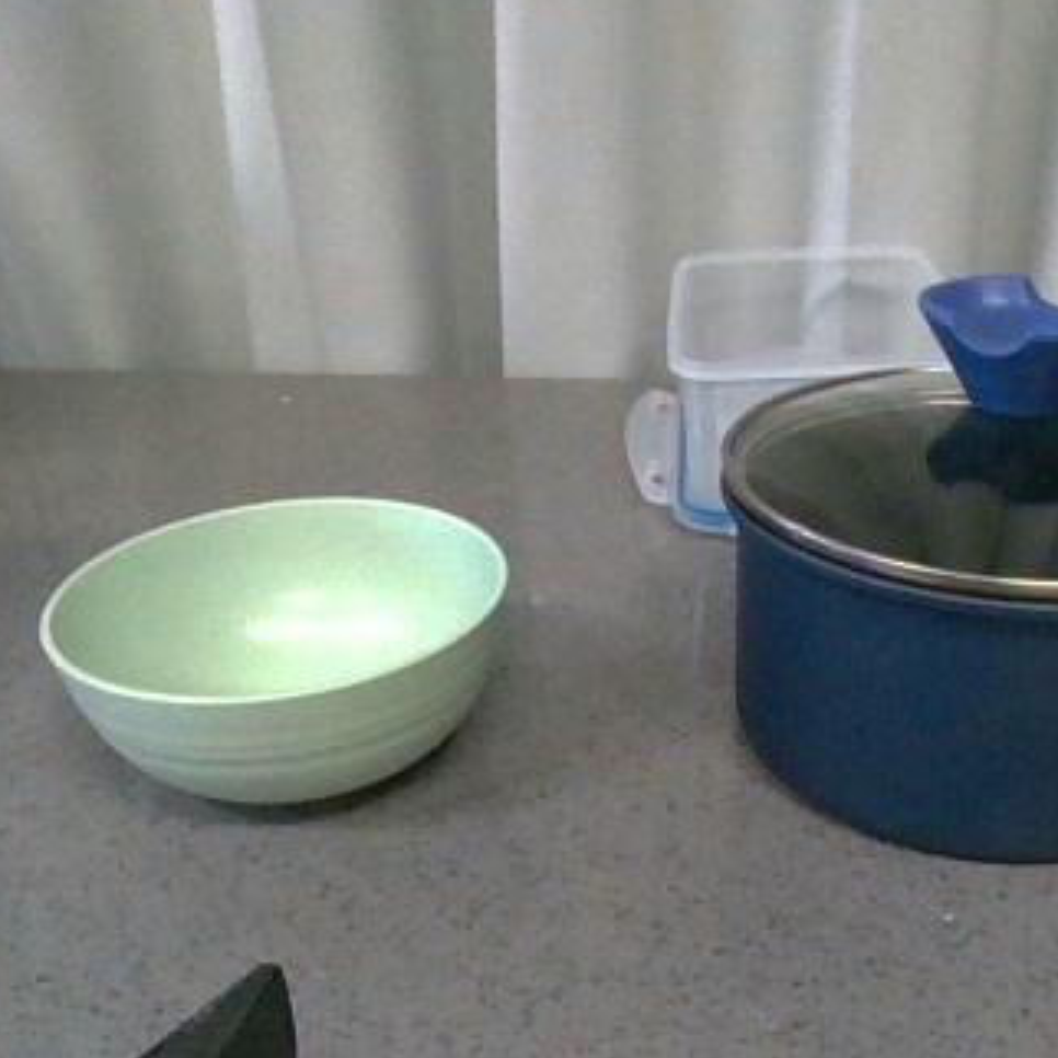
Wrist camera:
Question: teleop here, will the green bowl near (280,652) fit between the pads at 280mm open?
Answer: Yep

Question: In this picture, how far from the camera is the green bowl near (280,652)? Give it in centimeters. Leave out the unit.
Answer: 43.8

